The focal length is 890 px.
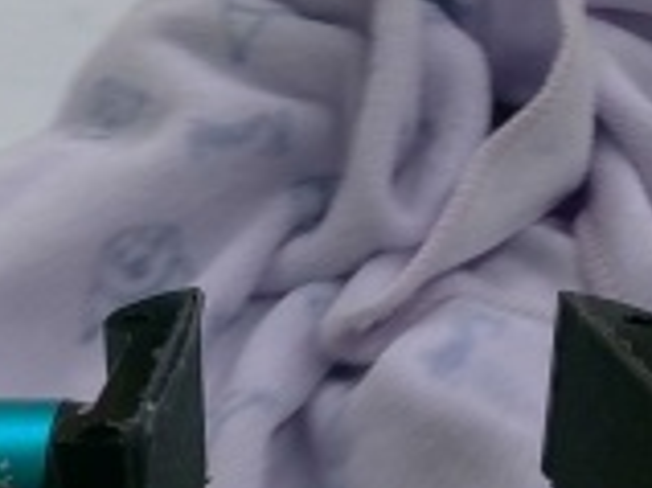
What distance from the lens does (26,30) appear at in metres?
0.30

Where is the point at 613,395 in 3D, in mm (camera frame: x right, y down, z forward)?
(28, 15, 86)

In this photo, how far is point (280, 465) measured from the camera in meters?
0.15

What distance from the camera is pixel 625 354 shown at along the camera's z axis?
0.09 m

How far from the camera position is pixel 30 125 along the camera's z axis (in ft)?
0.84

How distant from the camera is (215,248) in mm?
182

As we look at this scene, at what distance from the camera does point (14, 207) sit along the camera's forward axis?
17.5 cm

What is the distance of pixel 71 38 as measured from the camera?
30.6 centimetres

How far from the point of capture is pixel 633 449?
0.267 feet

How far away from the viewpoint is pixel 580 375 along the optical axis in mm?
93
